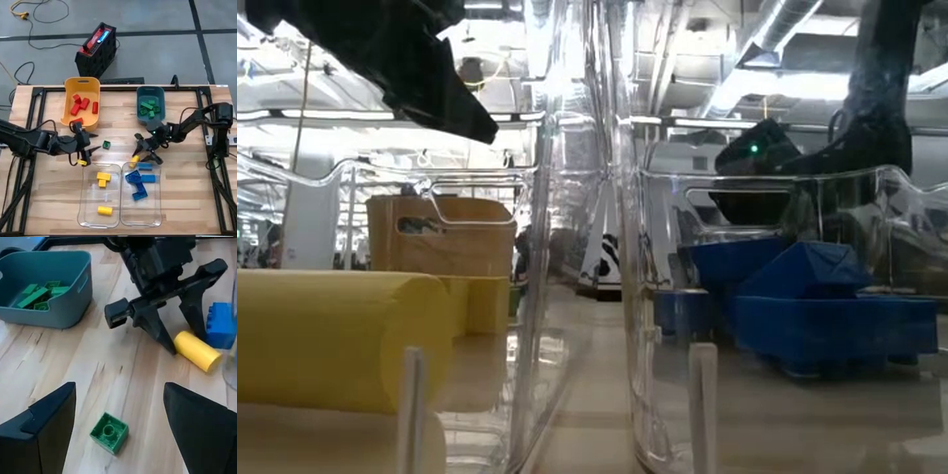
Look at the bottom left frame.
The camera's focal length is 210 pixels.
- How far the fingers are from the loose blue block located at (222, 324) (metres)?
- approx. 0.251 m
